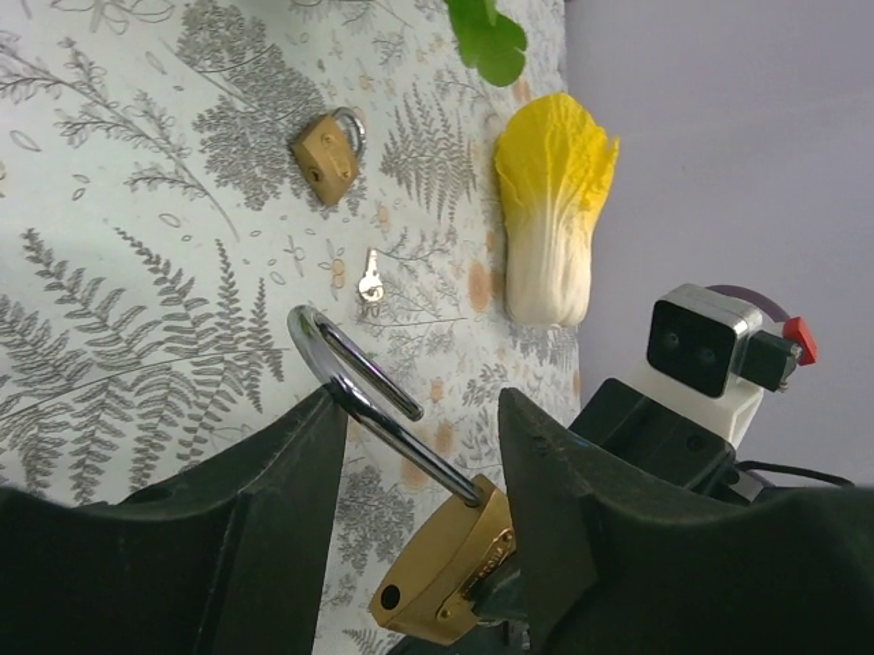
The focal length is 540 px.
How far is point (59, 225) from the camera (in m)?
0.17
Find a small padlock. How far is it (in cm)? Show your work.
Position in the image: (325, 156)
Endpoints: (315, 123), (354, 179)
Size in pixels = √((354 - 315)² + (179 - 123)²) = 68 px
Actual size ≈ 3.5 cm
Depth = focal length · actual size / size in pixels = 540 · 3.5 / 68 = 27.8 cm
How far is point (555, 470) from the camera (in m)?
0.09
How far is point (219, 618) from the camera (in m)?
0.06
